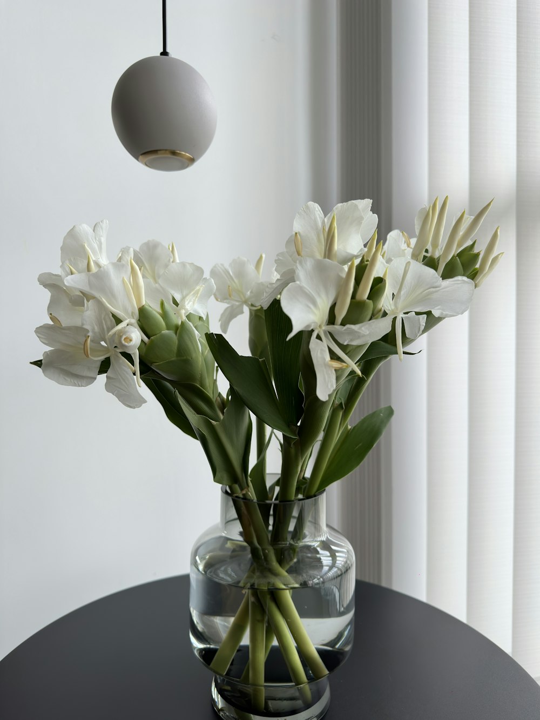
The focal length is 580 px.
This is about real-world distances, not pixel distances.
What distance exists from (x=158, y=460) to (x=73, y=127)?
0.71 meters

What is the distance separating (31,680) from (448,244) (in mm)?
697

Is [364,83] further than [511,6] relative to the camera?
Yes

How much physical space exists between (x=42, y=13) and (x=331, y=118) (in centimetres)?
67

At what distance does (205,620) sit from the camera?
0.61 m

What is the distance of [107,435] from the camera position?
1.24m

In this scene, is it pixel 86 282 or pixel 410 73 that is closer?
pixel 86 282

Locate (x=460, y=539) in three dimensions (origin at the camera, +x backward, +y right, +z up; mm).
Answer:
(-1189, 388, -366)

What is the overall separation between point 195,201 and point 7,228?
15.4 inches

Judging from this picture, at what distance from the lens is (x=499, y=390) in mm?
1123

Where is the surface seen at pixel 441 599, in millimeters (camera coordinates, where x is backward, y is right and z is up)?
(-1211, 355, -497)

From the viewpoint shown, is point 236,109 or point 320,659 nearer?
point 320,659

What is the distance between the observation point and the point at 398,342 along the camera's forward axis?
451mm

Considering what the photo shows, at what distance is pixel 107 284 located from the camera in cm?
45

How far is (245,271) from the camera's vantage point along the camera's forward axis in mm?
590

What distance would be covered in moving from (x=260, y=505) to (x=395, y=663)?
34cm

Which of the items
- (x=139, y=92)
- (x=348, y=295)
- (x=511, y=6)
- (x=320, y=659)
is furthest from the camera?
(x=511, y=6)

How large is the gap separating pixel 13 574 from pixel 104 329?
933 mm

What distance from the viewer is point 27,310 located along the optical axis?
1.14 m

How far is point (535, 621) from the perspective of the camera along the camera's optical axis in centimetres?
113

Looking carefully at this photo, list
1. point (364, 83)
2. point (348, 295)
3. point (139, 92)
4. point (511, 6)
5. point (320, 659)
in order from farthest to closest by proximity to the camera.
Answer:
point (364, 83)
point (511, 6)
point (139, 92)
point (320, 659)
point (348, 295)

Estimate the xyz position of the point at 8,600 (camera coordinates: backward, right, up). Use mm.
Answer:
(-1174, -526, -484)

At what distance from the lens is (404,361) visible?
1.24 m
